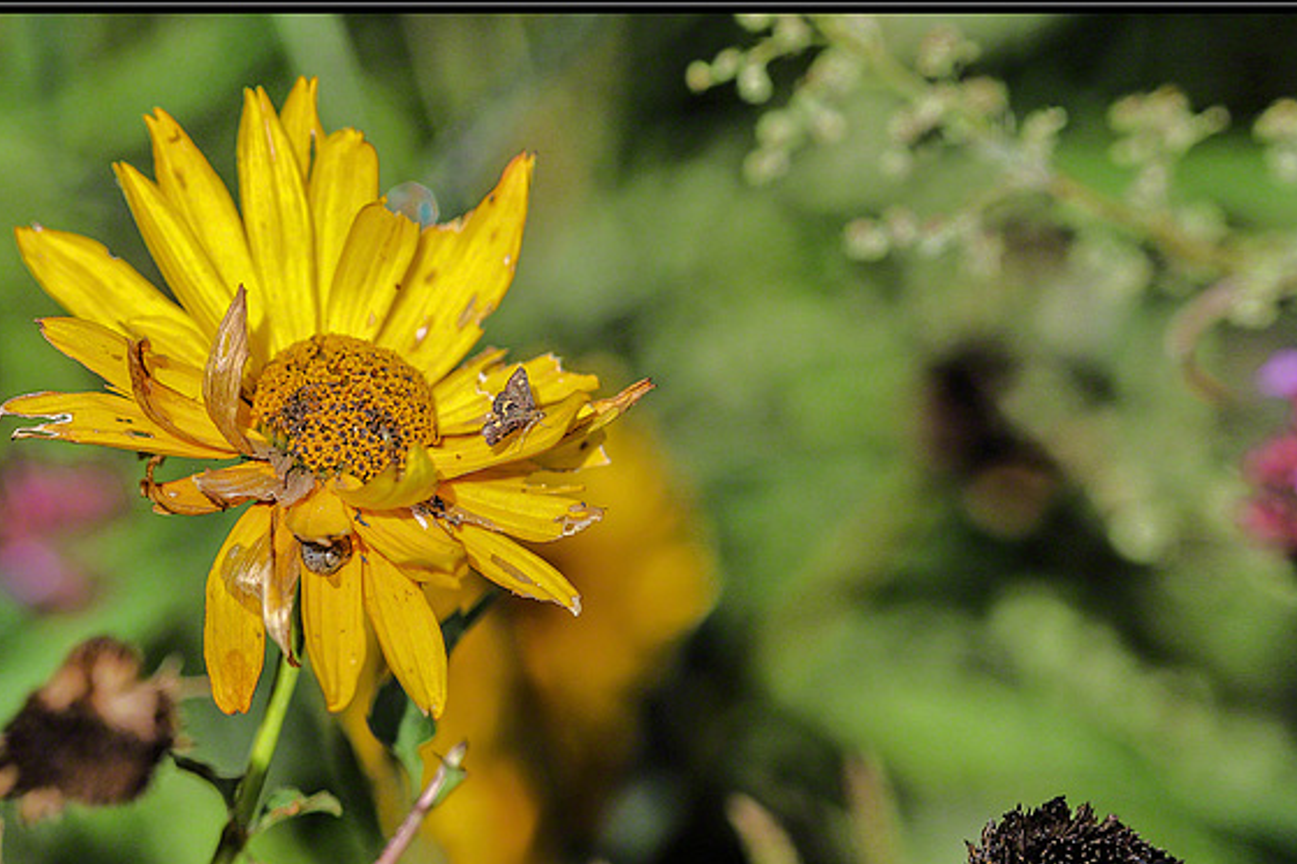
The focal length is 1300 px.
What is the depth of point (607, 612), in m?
0.178
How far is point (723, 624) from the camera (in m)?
0.197
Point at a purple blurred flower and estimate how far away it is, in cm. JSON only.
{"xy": [1293, 459], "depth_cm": 16.3}
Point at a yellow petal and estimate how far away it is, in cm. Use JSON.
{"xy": [276, 223], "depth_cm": 10.2}
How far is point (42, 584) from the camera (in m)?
0.176
